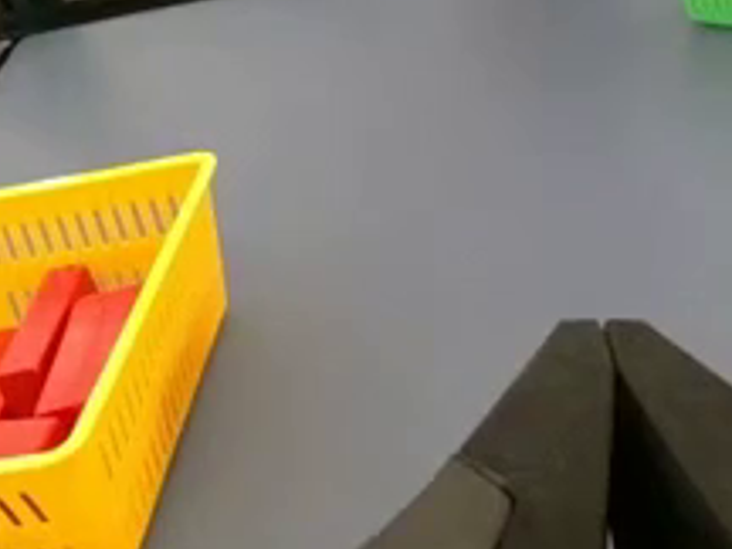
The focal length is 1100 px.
1. Next, the distance between pixel (364, 72) and pixel (140, 543). Measure in cm. Roughly is fine. Digits only.
30
2. Estimate how far from the lens pixel (364, 72) is. Measure in cm. Roughly is fine. Digits only.
55
3. camera to pixel (574, 296) distance pls
Measure in cm. Roughly is fine. Digits only.
35
4. does the camera sit more than 54 centimeters from pixel (645, 320)
nope
5. Give me the range from the camera to pixel (676, 266). Measure in cm. Roughly is fine. Digits only.
35
6. Tell me the distance from the camera to pixel (140, 543). Measure in cm. Roughly is fine. Digits only.
31
